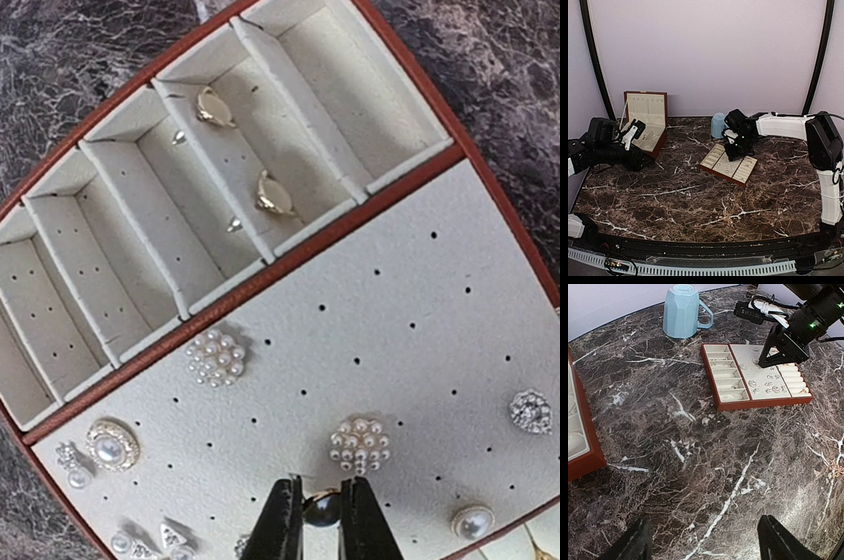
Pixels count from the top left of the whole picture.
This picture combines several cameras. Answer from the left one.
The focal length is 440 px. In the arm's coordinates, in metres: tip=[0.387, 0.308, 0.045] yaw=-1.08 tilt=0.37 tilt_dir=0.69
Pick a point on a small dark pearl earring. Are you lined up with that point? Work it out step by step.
Small dark pearl earring: pixel (322, 507)
Spot straight below the gripper: (321, 493)
Offset right in the picture ≈ -0.001 m
Offset up in the picture ≈ -0.003 m
Picture right, in the arm's axes = (cos(yaw), sin(yaw)) = (cos(-1.08), sin(-1.08)) = (0.471, -0.882)
Picture up, in the arm's axes = (-sin(yaw), cos(yaw)) = (0.882, 0.471)
Move = offset right · picture right + offset up · picture up = -0.001 · (0.471, -0.882) + (-0.003) · (0.882, 0.471) = (-0.003, -0.001) m
Target = tip + move = (0.387, 0.308) + (-0.003, -0.001) = (0.384, 0.307) m
Length of the move = √((-0.003)² + (-0.001)²) = 0.003 m
Lined up (within 0.02 m)? 0.003 < 0.02, so yes
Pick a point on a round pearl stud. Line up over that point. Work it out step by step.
Round pearl stud: pixel (472, 521)
Spot straight below the gripper: (321, 493)
Offset right in the picture ≈ 0.038 m
Offset up in the picture ≈ -0.012 m
Picture right, in the arm's axes = (cos(yaw), sin(yaw)) = (cos(-1.08), sin(-1.08)) = (0.471, -0.882)
Picture up, in the arm's axes = (-sin(yaw), cos(yaw)) = (0.882, 0.471)
Move = offset right · picture right + offset up · picture up = 0.038 · (0.471, -0.882) + (-0.012) · (0.882, 0.471) = (0.007, -0.039) m
Target = tip + move = (0.387, 0.308) + (0.007, -0.039) = (0.394, 0.269) m
Length of the move = √(0.007² + (-0.039)²) = 0.040 m
Lined up before moving (within 0.02 m)? 0.040 ≥ 0.02, so no
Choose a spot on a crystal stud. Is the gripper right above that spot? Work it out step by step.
Crystal stud: pixel (531, 411)
Spot straight below the gripper: (321, 493)
Offset right in the picture ≈ 0.049 m
Offset up in the picture ≈ 0.019 m
Picture right, in the arm's axes = (cos(yaw), sin(yaw)) = (cos(-1.08), sin(-1.08)) = (0.471, -0.882)
Picture up, in the arm's axes = (-sin(yaw), cos(yaw)) = (0.882, 0.471)
Move = offset right · picture right + offset up · picture up = 0.049 · (0.471, -0.882) + 0.019 · (0.882, 0.471) = (0.040, -0.034) m
Target = tip + move = (0.387, 0.308) + (0.040, -0.034) = (0.427, 0.274) m
Length of the move = √(0.040² + (-0.034)²) = 0.052 m
Lined up (within 0.02 m)? 0.052 ≥ 0.02, so no
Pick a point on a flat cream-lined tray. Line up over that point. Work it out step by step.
Flat cream-lined tray: pixel (434, 285)
Spot straight below the gripper: (321, 493)
Offset right in the picture ≈ 0.024 m
Offset up in the picture ≈ 0.049 m
Picture right, in the arm's axes = (cos(yaw), sin(yaw)) = (cos(-1.08), sin(-1.08)) = (0.471, -0.882)
Picture up, in the arm's axes = (-sin(yaw), cos(yaw)) = (0.882, 0.471)
Move = offset right · picture right + offset up · picture up = 0.024 · (0.471, -0.882) + 0.049 · (0.882, 0.471) = (0.055, 0.002) m
Target = tip + move = (0.387, 0.308) + (0.055, 0.002) = (0.442, 0.310) m
Length of the move = √(0.055² + 0.002²) = 0.055 m
Lined up before moving (within 0.02 m)? 0.055 ≥ 0.02, so no
